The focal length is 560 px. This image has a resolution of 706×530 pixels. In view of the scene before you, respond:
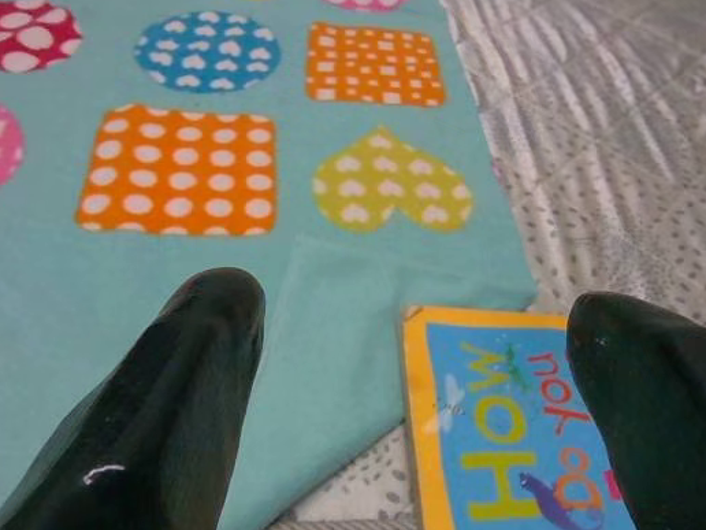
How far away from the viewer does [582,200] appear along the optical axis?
45.4 centimetres

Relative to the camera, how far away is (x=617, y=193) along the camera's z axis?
466mm

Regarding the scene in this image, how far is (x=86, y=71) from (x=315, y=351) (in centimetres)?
31.8

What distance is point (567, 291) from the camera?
0.392 m

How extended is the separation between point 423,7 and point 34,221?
46.1cm

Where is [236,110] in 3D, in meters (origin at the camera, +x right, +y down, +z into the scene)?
(-0.095, -0.127, 0.464)

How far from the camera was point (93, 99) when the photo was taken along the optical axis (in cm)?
44.5

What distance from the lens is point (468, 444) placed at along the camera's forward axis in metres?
0.297

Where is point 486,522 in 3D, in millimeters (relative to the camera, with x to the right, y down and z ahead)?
(67, 129, 273)

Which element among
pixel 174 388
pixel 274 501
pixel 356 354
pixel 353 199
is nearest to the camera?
pixel 174 388

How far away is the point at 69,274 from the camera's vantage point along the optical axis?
341 mm

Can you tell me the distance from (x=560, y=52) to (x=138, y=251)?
0.496 m

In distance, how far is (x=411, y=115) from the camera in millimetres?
490

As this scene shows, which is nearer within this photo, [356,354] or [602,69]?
[356,354]

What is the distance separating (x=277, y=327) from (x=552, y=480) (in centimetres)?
17.6

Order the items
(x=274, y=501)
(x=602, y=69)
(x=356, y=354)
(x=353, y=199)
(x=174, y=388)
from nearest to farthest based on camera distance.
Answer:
(x=174, y=388)
(x=274, y=501)
(x=356, y=354)
(x=353, y=199)
(x=602, y=69)

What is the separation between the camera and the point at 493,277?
1.256 feet

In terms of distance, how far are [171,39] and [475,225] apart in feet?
1.066

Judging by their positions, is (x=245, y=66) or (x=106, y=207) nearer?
(x=106, y=207)

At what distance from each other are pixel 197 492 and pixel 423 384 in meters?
0.255

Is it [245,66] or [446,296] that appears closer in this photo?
[446,296]

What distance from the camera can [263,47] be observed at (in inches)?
20.77

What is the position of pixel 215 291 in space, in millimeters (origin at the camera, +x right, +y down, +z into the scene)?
(-22, 4, 89)
